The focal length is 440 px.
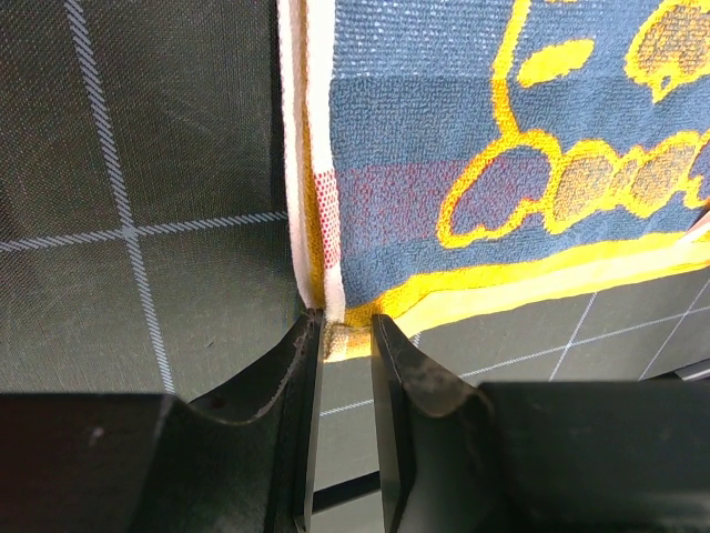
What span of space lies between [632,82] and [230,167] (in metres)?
0.133

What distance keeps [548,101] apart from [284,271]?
101 millimetres

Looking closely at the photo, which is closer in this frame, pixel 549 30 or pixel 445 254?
pixel 549 30

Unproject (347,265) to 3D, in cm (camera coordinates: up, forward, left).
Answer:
(0.1, 14.4, 0.3)

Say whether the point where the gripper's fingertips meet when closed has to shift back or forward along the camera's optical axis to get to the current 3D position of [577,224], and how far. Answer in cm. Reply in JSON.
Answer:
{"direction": "forward", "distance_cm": 2.4}

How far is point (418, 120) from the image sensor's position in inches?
4.91

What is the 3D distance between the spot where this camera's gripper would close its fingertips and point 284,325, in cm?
2.7

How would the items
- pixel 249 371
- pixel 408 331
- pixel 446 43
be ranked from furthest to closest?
pixel 408 331, pixel 446 43, pixel 249 371

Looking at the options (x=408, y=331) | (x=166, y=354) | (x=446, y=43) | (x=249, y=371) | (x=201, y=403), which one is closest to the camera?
(x=201, y=403)

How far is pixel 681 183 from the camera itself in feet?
0.602

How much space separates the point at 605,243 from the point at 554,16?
106 mm

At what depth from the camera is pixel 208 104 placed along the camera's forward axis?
0.109 meters

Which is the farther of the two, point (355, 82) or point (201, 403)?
point (355, 82)

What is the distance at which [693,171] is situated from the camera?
0.182 meters

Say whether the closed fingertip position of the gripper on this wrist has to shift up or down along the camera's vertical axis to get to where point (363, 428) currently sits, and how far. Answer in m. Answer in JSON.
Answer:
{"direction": "down", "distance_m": 0.063}

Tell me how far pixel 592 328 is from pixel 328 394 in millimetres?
163

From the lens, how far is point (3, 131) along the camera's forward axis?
0.097m

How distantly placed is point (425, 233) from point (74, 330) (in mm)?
115

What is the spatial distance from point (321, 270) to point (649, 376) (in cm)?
31.7

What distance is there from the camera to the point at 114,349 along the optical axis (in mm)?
140

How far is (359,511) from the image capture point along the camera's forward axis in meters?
0.276

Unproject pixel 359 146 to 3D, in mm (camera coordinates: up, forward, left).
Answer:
(35, 123, -1)

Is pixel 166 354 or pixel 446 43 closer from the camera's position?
pixel 446 43

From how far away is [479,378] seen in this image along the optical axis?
0.238m

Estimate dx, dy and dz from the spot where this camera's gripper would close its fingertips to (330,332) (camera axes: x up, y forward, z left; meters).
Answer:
(-0.005, 0.007, 0.006)

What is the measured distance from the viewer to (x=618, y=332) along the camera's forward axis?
26.9 cm

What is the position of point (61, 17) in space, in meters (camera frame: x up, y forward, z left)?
(0.052, 0.090, 0.061)
